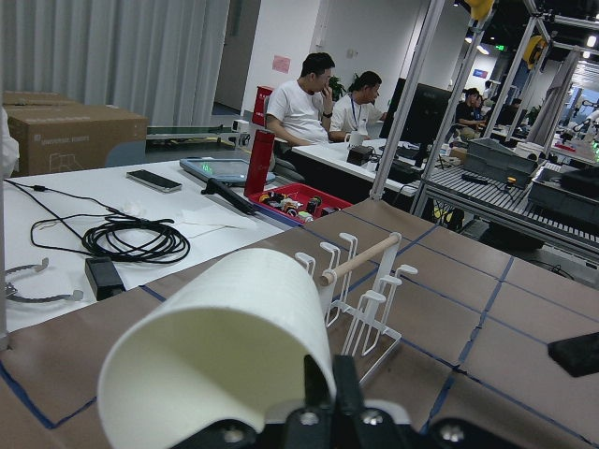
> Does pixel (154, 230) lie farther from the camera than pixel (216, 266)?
yes
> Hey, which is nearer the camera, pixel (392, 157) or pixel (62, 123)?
pixel (392, 157)
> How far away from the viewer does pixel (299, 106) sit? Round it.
approx. 291 cm
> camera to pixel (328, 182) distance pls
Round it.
approx. 226 cm
